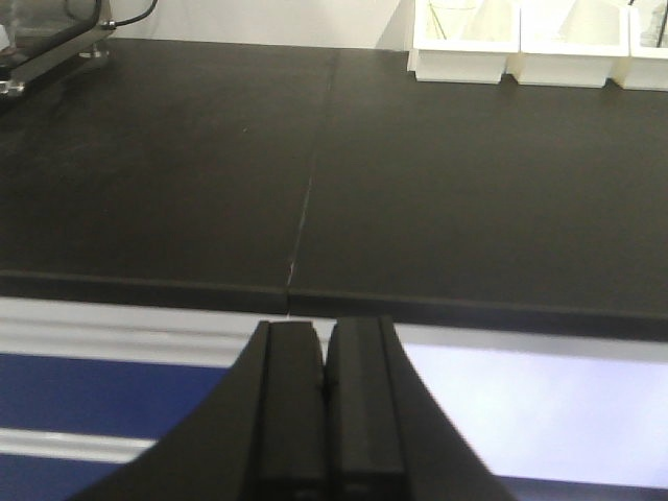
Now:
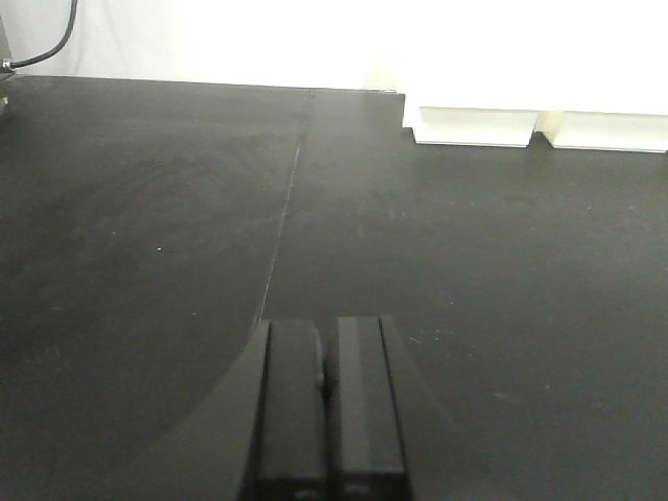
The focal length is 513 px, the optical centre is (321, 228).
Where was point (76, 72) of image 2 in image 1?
[153, 36]
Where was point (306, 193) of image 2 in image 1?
[337, 106]
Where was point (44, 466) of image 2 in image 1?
[204, 207]
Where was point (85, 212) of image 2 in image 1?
[188, 113]
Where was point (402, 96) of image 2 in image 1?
[406, 52]
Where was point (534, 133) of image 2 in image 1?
[504, 74]
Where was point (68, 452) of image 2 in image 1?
[215, 203]
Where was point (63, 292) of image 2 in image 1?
[189, 147]
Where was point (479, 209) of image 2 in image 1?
[458, 115]
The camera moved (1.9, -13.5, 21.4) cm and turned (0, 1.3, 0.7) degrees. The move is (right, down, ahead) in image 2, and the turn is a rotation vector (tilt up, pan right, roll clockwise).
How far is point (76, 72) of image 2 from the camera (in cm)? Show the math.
In image 1: (153, 36)
Lens distortion: small
Corrected for the turn = (153, 36) rotated by (0, -1.3, -0.7) degrees = (138, 37)
Shift in x = 138 − 76 = 62 px
Pixels from centre = 138 − 321 = -183 px
Depth = (focal length × move right − pixels from centre × move ahead) ÷ shift = (513 × 1.9 − (-183) × 21.4) ÷ 62 = (974.7 − (-3916.2)) ÷ 62 = 4890.9 ÷ 62 = 78.9 cm
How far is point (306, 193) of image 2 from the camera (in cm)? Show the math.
In image 1: (337, 106)
Lens distortion: small
Corrected for the turn = (337, 106) rotated by (0, -1.3, -0.7) degrees = (324, 106)
Shift in y = 106 − 193 = -87 px
Pixels from centre = 106 − 228 = -122 px
Depth = (focal length × move down − pixels from centre × move ahead) ÷ shift = (513 × (-13.5) − (-122) × 21.4) ÷ (-87) = (-6925.5 − (-2610.8)) ÷ (-87) = -4314.7 ÷ (-87) = 49.6 cm
